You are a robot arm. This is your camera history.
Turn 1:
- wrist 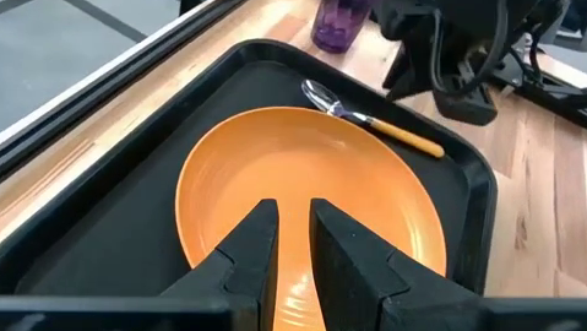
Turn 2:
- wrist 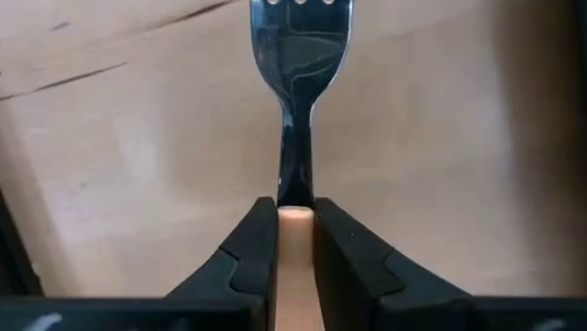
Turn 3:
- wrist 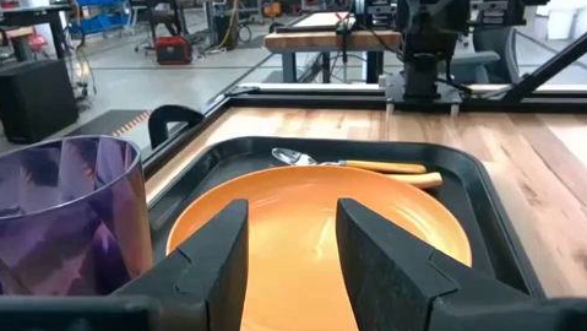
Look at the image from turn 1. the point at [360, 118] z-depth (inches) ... 19.5
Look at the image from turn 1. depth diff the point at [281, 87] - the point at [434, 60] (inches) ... 6.1
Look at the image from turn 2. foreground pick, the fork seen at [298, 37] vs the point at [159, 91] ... fork seen at [298, 37]
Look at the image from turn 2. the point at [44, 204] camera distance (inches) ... 5.4
